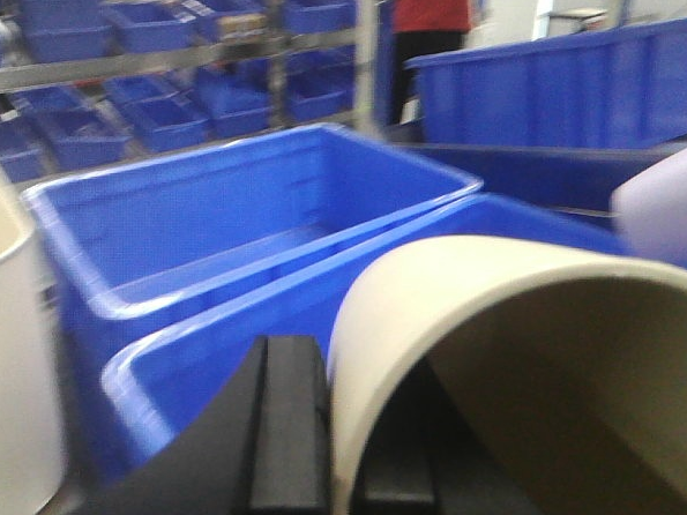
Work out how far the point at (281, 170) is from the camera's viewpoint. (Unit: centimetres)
83.2
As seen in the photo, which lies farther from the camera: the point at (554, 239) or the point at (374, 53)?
point at (374, 53)
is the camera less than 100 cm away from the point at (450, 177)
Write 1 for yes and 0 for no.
1
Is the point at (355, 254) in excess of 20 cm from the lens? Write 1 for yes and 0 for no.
1
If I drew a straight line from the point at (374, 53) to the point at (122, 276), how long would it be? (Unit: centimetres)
48.4
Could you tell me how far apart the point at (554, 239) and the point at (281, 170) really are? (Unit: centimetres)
41.9
